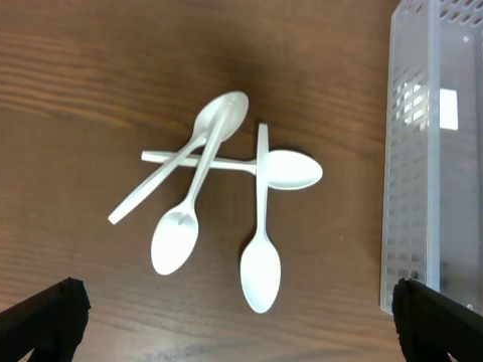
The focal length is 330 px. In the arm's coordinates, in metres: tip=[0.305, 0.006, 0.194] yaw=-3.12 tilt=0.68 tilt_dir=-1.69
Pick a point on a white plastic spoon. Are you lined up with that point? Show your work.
White plastic spoon: at (177, 227)
Where the gripper would land if lowered vertically: (207, 266)
Error right in the picture ≈ -0.027 m
Error up in the picture ≈ 0.034 m
Picture right, in the arm's axes = (cos(yaw), sin(yaw)) = (cos(-3.12), sin(-3.12)) = (-1.000, -0.022)
Picture up, in the arm's axes = (-sin(yaw), cos(yaw)) = (0.022, -1.000)
Move = error right × picture right + error up × picture up = -0.027 × (-1.000, -0.022) + 0.034 × (0.022, -1.000) = (0.028, -0.033) m
Goal = tip + move = (0.305, 0.006) + (0.028, -0.033) = (0.333, -0.027) m
Length of the move = √(0.028² + (-0.033)²) = 0.043 m
Lined up (within 0.02 m)? 0.043 ≥ 0.02, so no
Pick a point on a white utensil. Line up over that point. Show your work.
White utensil: at (204, 124)
Where the gripper would land if lowered vertically: (207, 266)
Error right in the picture ≈ -0.007 m
Error up in the picture ≈ 0.131 m
Picture right, in the arm's axes = (cos(yaw), sin(yaw)) = (cos(-3.12), sin(-3.12)) = (-1.000, -0.022)
Picture up, in the arm's axes = (-sin(yaw), cos(yaw)) = (0.022, -1.000)
Move = error right × picture right + error up × picture up = -0.007 × (-1.000, -0.022) + 0.131 × (0.022, -1.000) = (0.010, -0.131) m
Goal = tip + move = (0.305, 0.006) + (0.010, -0.131) = (0.315, -0.125) m
Length of the move = √(0.010² + (-0.131)²) = 0.131 m
Lined up already (within 0.02 m)? 0.131 ≥ 0.02, so no
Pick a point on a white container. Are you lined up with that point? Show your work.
White container: at (470, 224)
Where the gripper would land if lowered vertically: (207, 266)
Error right in the picture ≈ 0.262 m
Error up in the picture ≈ 0.042 m
Picture right, in the arm's axes = (cos(yaw), sin(yaw)) = (cos(-3.12), sin(-3.12)) = (-1.000, -0.022)
Picture up, in the arm's axes = (-sin(yaw), cos(yaw)) = (0.022, -1.000)
Move = error right × picture right + error up × picture up = 0.262 × (-1.000, -0.022) + 0.042 × (0.022, -1.000) = (-0.261, -0.048) m
Goal = tip + move = (0.305, 0.006) + (-0.261, -0.048) = (0.044, -0.042) m
Length of the move = √((-0.261)² + (-0.048)²) = 0.265 m
Lined up (within 0.02 m)? 0.265 ≥ 0.02, so no
